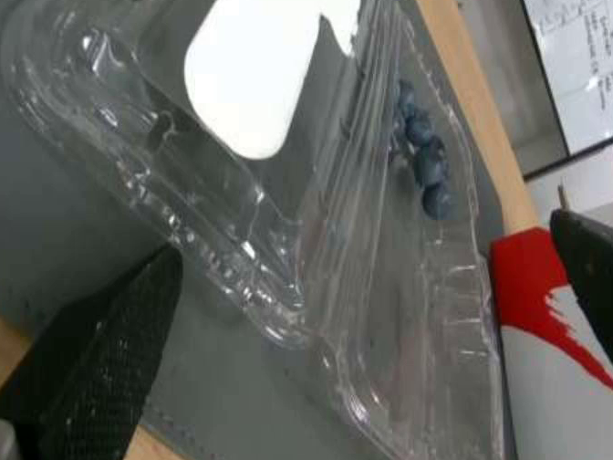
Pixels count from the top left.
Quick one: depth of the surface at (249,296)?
14.3 centimeters
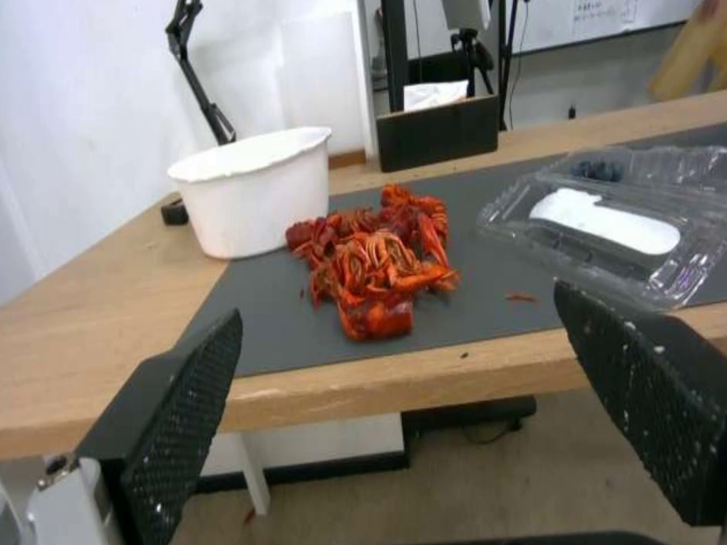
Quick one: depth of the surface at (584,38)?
232.9 centimeters
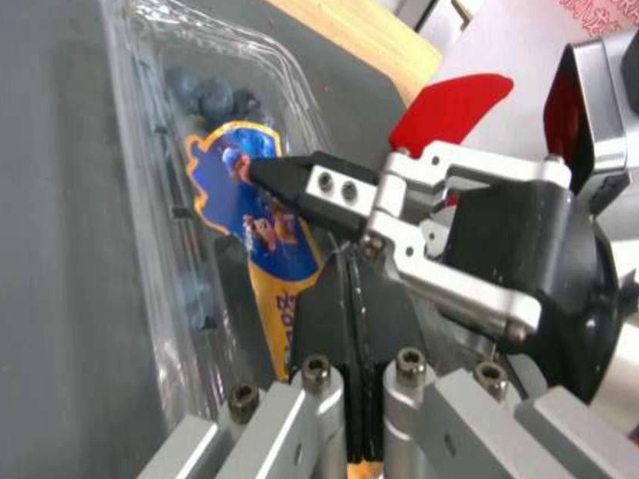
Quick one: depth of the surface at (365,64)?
36.8 centimeters
